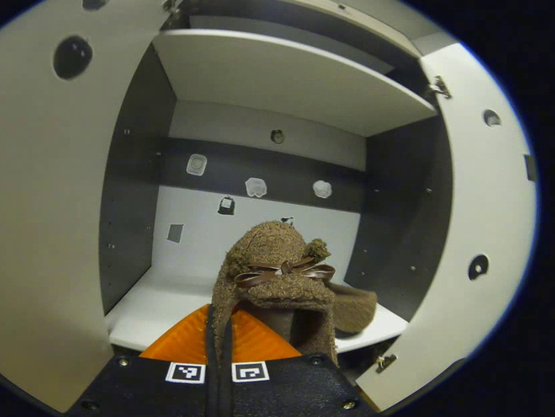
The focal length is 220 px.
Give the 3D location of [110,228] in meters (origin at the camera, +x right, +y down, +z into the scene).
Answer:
(-0.194, 0.028, 0.194)

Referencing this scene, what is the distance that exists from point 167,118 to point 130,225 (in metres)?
0.26

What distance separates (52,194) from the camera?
72mm

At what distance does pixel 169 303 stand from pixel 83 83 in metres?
0.35

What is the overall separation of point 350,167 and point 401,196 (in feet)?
0.62

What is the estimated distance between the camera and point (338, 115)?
0.44 meters

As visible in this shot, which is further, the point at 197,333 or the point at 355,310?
the point at 355,310

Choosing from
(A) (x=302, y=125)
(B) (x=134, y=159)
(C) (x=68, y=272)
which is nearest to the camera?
(C) (x=68, y=272)

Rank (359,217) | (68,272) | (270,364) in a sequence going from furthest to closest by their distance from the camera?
(359,217) → (68,272) → (270,364)

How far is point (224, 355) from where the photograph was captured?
72 millimetres

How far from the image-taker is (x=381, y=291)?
40.1 cm

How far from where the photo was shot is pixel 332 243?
22.19 inches

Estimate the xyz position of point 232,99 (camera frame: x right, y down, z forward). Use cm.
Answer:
(-8.6, -27.9, 41.6)

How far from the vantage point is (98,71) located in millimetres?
79

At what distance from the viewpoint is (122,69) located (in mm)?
110

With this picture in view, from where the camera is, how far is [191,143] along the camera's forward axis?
0.43 m

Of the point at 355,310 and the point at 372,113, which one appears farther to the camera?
the point at 372,113

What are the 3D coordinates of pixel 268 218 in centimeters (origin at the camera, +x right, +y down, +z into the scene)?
(-2.0, 2.7, 50.2)

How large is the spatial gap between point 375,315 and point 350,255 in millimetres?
249

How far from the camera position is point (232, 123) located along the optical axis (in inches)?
17.68

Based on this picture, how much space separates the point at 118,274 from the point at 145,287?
0.10 m

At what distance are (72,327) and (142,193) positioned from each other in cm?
27.2

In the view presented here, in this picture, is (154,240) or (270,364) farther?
(154,240)
